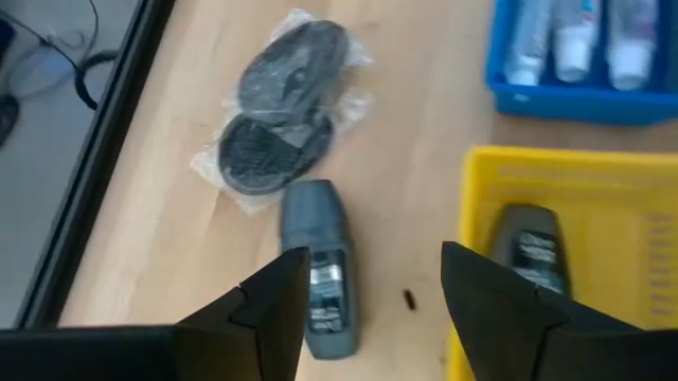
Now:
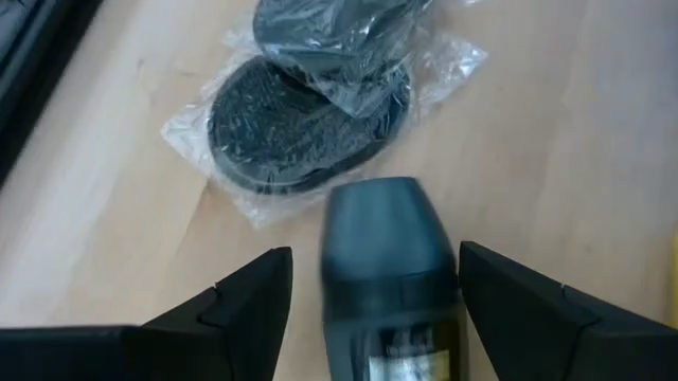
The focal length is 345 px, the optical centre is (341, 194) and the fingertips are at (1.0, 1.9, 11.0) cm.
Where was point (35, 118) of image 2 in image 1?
[116, 159]
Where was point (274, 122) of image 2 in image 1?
[255, 152]
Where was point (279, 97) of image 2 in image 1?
[255, 137]
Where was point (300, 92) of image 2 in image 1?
[267, 133]
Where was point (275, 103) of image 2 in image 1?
[254, 140]
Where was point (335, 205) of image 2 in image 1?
[286, 198]
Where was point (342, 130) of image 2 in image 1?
[293, 154]
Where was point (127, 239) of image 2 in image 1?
[177, 232]
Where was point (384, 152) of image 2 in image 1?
[318, 165]
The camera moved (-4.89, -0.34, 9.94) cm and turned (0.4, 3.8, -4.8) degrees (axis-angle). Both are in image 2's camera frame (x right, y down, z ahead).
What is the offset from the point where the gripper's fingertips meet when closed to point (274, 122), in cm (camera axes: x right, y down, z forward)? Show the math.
Match in image 1: (255, 152)
Lens distortion: small
With the camera's turn undone = (255, 152) rotated by (-0.4, -3.8, 4.8) degrees = (234, 146)
Parallax in x = 234 − 274 = -40 px
Pixels from centre = 234 − 341 = -107 px
Depth = (focal length × move right − pixels from centre × move ahead) ÷ parallax = (345 × (-4.89) − (-107) × 9.94) ÷ (-40) = (-1687.05 − (-1063.58)) ÷ (-40) = -623.47 ÷ (-40) = 15.6 cm
Right of the camera = (x − centre x) × depth ÷ focal length = (274 − 341) × 15.6 ÷ 345 = -3.0 cm
Down from the camera = (y − centre y) × depth ÷ focal length = (122 − 194) × 15.6 ÷ 345 = -3.3 cm
Offset = (right, down, depth) − fingertips = (-3.0, -3.3, 15.6) − (1.0, 1.9, 11.0) = (-4.0, -5.2, 4.6) cm
Between the fingers? no
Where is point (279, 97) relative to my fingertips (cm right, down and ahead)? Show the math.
Match in image 1: (255, 137)
Lens distortion: small
With the camera's turn undone = (255, 137) rotated by (-0.4, -3.8, 4.8) degrees = (236, 130)
Parallax in x = 236 − 279 = -43 px
Pixels from centre = 236 − 341 = -105 px
Depth = (focal length × move right − pixels from centre × move ahead) ÷ parallax = (345 × (-4.89) − (-105) × 9.94) ÷ (-43) = (-1687.05 − (-1043.7)) ÷ (-43) = -643.35 ÷ (-43) = 15.0 cm
Right of the camera = (x − centre x) × depth ÷ focal length = (279 − 341) × 15.0 ÷ 345 = -2.7 cm
Down from the camera = (y − centre y) × depth ÷ focal length = (97 − 194) × 15.0 ÷ 345 = -4.2 cm
Offset = (right, down, depth) − fingertips = (-2.7, -4.2, 15.0) − (1.0, 1.9, 11.0) = (-3.7, -6.1, 4.0) cm
Between the fingers? no
